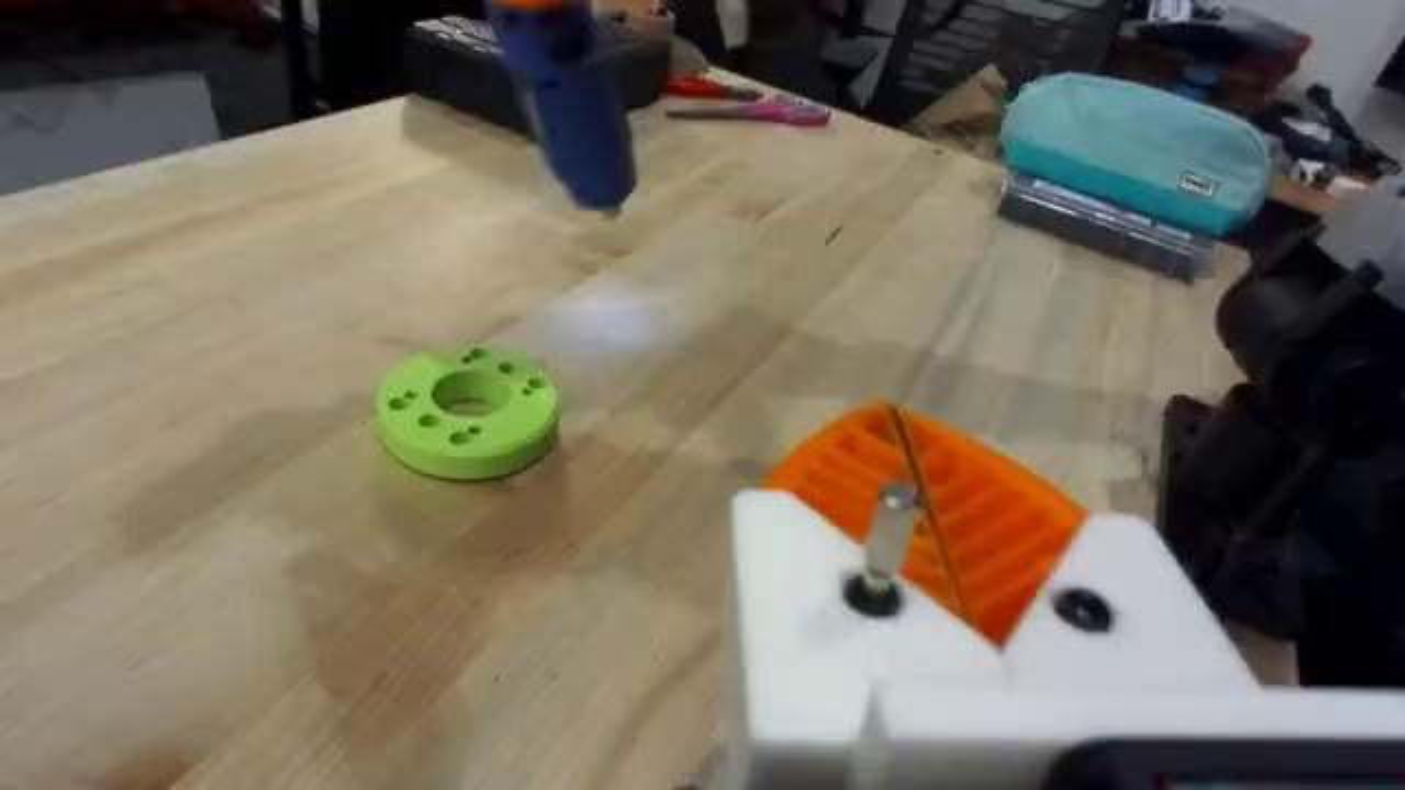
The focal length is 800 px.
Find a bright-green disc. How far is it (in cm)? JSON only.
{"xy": [466, 404], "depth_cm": 42.0}
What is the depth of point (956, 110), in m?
1.562
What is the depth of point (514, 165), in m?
0.673
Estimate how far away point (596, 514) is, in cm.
37.9
